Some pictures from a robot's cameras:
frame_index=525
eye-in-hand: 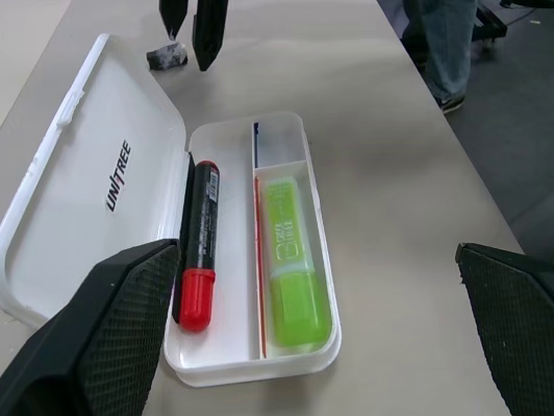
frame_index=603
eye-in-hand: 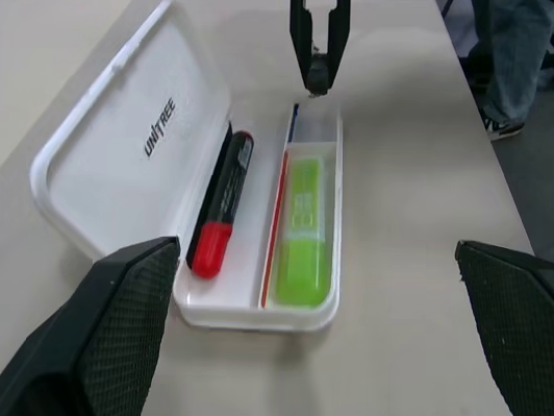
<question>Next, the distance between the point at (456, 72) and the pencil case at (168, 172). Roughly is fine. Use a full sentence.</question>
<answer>The distance of the point at (456, 72) from the pencil case at (168, 172) is about 0.26 m.</answer>
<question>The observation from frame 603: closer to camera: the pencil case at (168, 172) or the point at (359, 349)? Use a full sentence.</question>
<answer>Between the point at (359, 349) and the pencil case at (168, 172), the nearer to the camera turns out to be the point at (359, 349).</answer>
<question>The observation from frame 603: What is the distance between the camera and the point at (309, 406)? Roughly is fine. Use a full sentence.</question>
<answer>The camera sees the point at (309, 406) at a depth of 0.17 m.</answer>
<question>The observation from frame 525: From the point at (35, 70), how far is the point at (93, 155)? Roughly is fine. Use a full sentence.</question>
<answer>The vector from the point at (35, 70) to the point at (93, 155) has a length of 0.38 m.</answer>
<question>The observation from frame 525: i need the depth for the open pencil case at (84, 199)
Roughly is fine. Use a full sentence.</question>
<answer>The depth at the open pencil case at (84, 199) is 0.18 m.</answer>
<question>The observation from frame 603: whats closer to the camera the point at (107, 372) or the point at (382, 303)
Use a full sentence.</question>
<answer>Of the two, the point at (107, 372) and the point at (382, 303), the one nearest the camera is the point at (107, 372).</answer>
